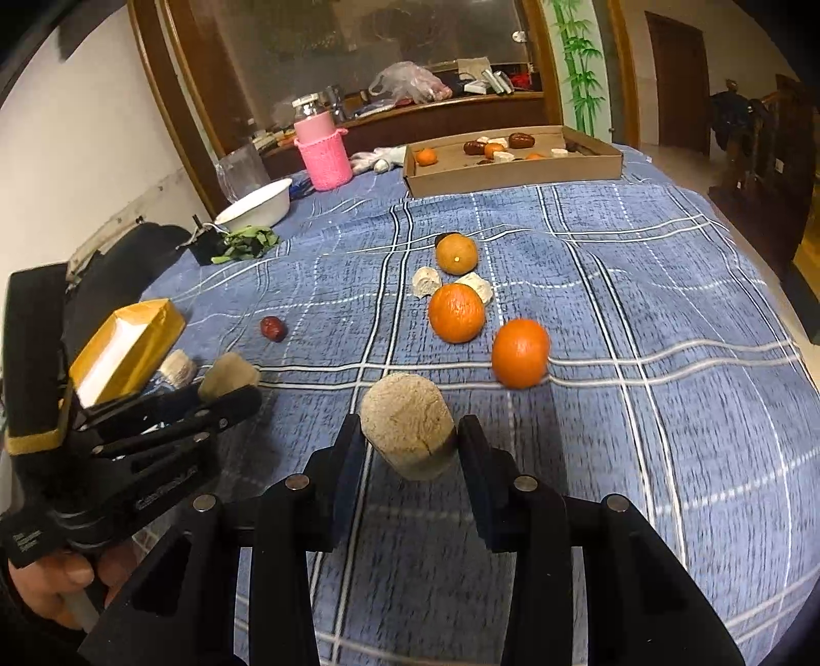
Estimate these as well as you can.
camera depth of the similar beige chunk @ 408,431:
10.6 centimeters
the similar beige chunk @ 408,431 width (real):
4.2 centimeters
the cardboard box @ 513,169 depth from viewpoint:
32.5 centimeters
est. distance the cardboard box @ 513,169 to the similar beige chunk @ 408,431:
34.8 centimeters
